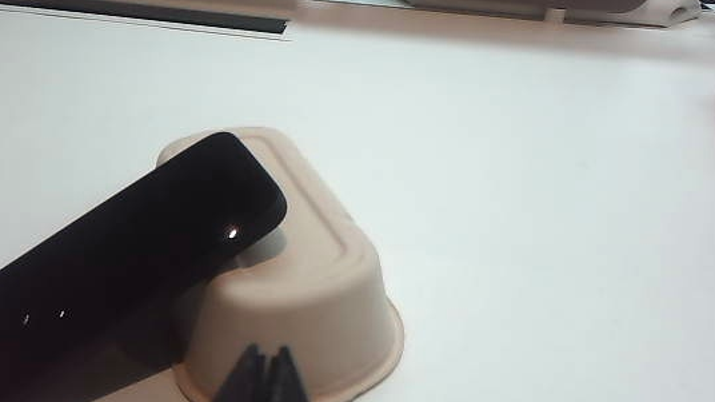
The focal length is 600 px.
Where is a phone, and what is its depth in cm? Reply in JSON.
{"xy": [88, 314], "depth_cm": 25.5}
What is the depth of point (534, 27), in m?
0.76
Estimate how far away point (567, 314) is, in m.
0.33
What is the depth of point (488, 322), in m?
0.32
